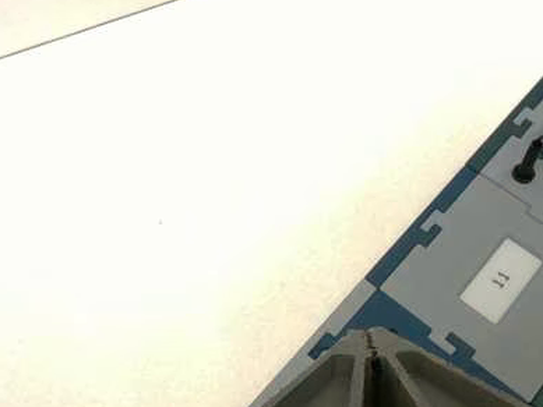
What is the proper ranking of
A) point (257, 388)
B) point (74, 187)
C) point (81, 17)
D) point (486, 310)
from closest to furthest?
1. point (486, 310)
2. point (257, 388)
3. point (74, 187)
4. point (81, 17)

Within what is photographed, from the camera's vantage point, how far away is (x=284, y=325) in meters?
0.423

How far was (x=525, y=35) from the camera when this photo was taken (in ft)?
1.756

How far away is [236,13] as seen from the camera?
1.905 ft

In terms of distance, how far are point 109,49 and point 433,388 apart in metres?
0.532

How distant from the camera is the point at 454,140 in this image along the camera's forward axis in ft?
1.597

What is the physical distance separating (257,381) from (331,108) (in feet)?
0.776

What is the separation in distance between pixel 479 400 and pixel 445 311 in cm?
24.7

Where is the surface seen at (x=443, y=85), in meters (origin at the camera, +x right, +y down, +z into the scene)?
(0.148, -0.101, 0.516)

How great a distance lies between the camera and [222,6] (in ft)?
1.924

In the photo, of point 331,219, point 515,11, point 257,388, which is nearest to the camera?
point 257,388

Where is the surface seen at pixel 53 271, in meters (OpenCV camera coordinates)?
(-0.160, 0.051, 0.464)

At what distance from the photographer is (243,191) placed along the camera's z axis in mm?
482

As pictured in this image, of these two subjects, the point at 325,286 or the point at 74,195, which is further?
the point at 74,195

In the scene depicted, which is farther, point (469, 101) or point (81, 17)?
point (81, 17)

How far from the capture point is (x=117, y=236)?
474mm

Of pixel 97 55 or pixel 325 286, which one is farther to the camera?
pixel 97 55

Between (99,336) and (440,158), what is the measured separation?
0.957 ft

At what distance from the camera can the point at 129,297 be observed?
1.466 feet

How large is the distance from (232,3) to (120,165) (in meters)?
0.196

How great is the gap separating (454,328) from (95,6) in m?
0.462

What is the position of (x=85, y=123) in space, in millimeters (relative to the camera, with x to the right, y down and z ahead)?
(-154, -66, 532)

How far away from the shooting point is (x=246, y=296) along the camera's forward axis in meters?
0.438
